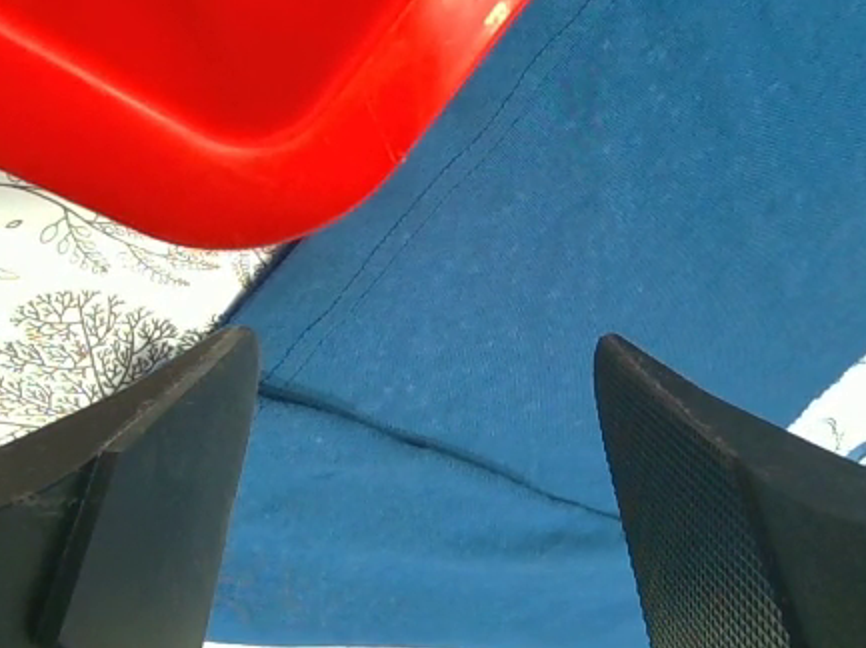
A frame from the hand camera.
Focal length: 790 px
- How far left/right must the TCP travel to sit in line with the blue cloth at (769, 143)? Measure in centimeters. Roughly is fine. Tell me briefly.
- About 10 centimeters right.
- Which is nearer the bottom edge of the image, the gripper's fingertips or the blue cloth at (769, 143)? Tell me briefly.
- The gripper's fingertips are closer to the bottom edge than the blue cloth at (769, 143).
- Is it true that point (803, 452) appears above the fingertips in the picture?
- No.
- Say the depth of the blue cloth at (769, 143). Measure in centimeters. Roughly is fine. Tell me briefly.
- The depth is 23 centimeters.
